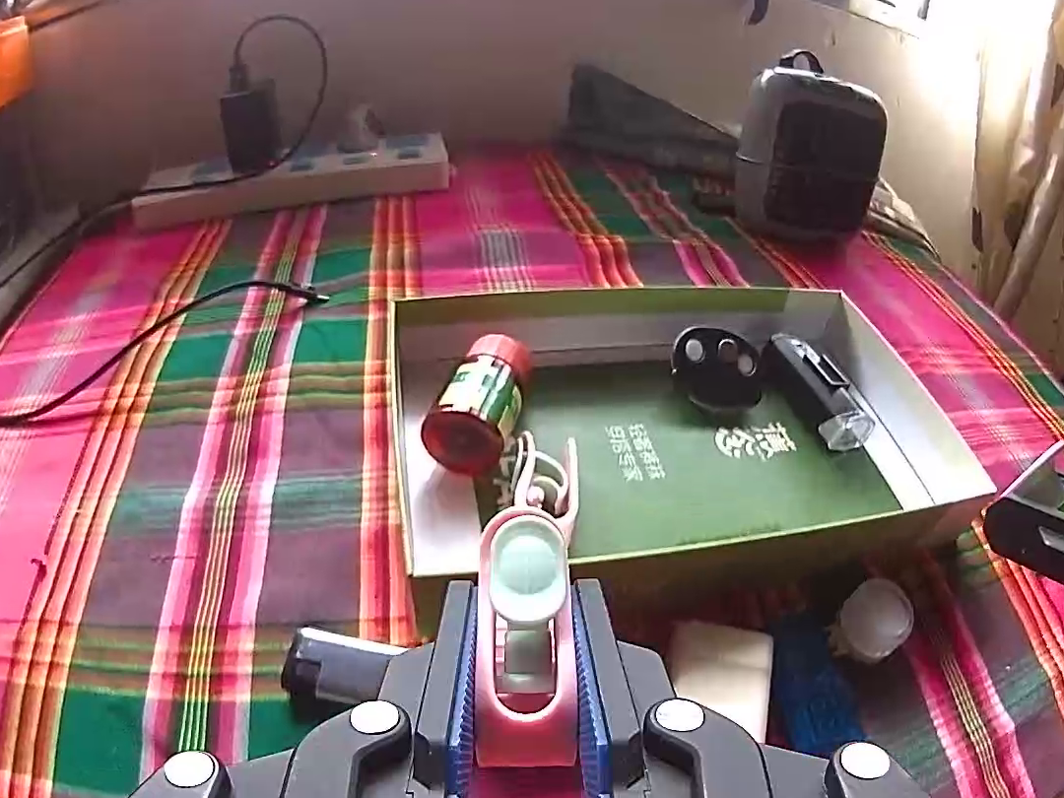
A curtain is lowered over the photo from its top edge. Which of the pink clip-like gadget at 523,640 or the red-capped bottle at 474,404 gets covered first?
the red-capped bottle
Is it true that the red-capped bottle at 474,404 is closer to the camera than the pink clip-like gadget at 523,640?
no
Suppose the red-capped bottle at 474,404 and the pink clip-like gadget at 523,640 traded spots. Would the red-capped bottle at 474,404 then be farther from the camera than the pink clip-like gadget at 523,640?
no
